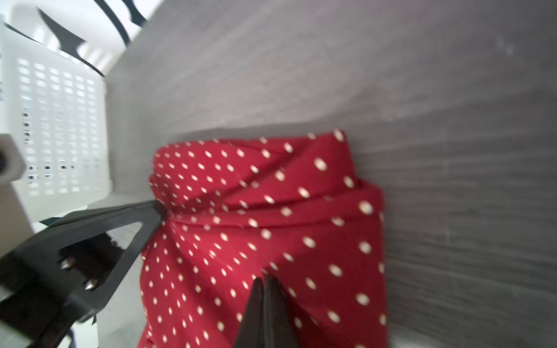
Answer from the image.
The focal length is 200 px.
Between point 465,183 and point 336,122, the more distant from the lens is point 336,122.
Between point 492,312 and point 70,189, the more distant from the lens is point 70,189.
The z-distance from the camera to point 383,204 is three inches.
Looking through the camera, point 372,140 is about three inches away.
